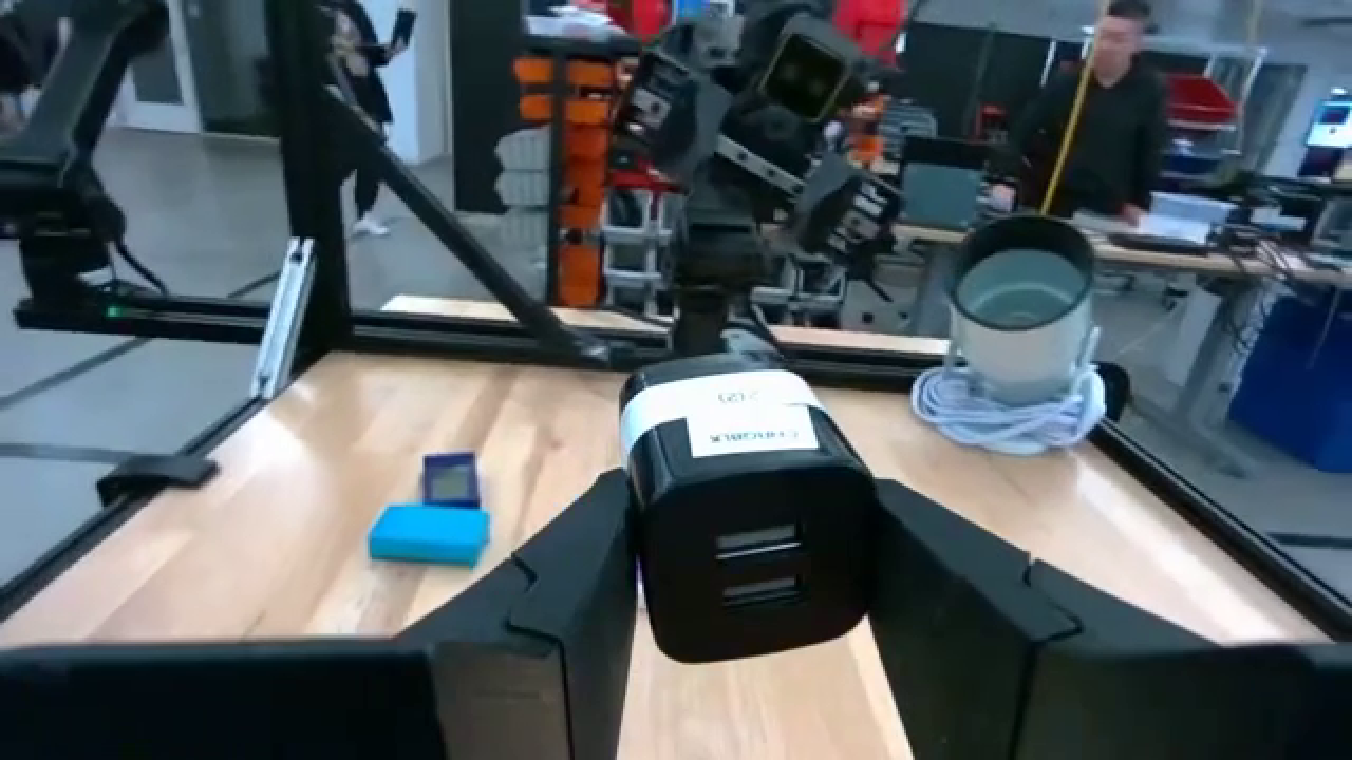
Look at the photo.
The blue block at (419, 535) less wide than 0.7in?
No

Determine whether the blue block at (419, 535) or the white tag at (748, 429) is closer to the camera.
The white tag

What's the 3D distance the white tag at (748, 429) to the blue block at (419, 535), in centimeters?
About 34.5cm

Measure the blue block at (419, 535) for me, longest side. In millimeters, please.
About 66mm

